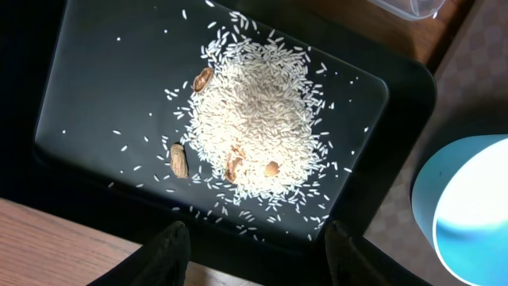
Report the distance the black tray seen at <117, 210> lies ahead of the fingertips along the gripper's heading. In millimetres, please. roughly 84mm
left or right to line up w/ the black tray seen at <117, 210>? left
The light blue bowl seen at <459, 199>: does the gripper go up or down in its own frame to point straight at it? down
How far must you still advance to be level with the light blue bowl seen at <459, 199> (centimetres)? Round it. roughly 11cm
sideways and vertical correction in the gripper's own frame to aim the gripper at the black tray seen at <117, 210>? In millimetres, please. 107mm to the left and 61mm down
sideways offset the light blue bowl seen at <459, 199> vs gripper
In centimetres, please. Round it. 18cm to the right
